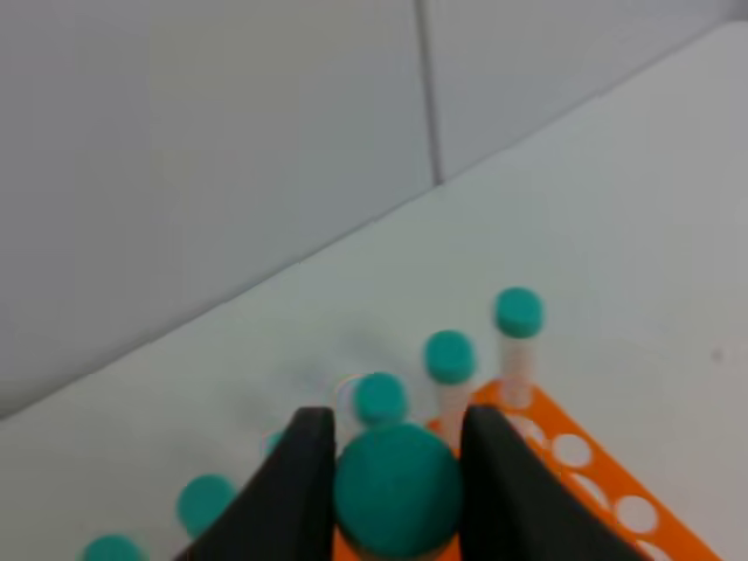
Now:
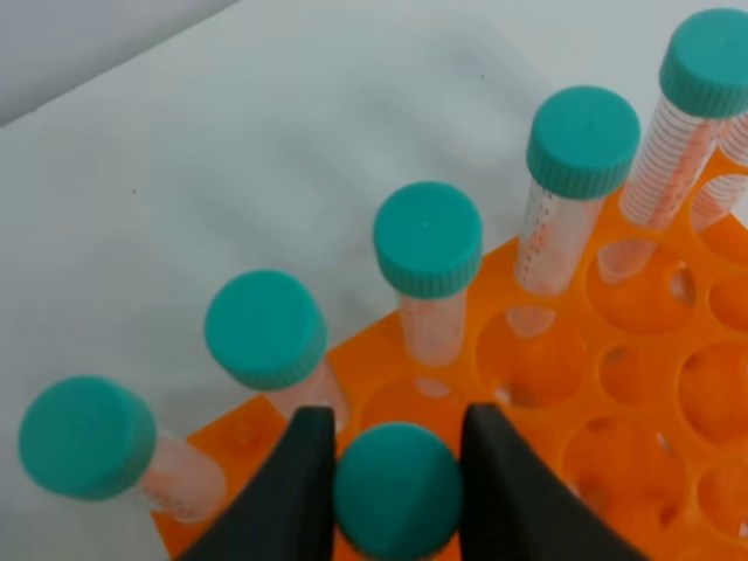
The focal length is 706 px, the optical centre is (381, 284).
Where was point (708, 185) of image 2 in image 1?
hidden
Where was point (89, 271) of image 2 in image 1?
[94, 514]
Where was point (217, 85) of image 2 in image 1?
[194, 374]
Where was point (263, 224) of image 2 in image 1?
[221, 471]
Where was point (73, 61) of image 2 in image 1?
[93, 363]
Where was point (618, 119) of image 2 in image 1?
[390, 397]
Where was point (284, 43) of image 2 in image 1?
[243, 343]
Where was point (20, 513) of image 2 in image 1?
out of view
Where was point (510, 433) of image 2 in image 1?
on the gripper
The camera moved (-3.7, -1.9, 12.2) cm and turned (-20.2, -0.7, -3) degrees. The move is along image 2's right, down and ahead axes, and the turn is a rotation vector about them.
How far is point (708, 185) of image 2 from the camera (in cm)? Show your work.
Same point in image 1: hidden, so can't triangulate
Estimated depth ≈ 19.8 cm
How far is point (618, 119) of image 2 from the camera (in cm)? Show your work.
Same point in image 1: (390, 397)
Lens distortion: small
With the camera's turn undone = (390, 397) rotated by (20.2, 0.7, 3) degrees = (399, 146)
Disparity in x = 399 - 618 = -219 px
Pixels from centre = 399 - 381 = 18 px
Depth = (focal length · move right - pixels from centre · move ahead) / disparity = (706 · (-3.7) - 18 · 12.2) / (-219) = (-2612.2 - 219.6) / (-219) = -2831.8 / (-219) = 12.9 cm
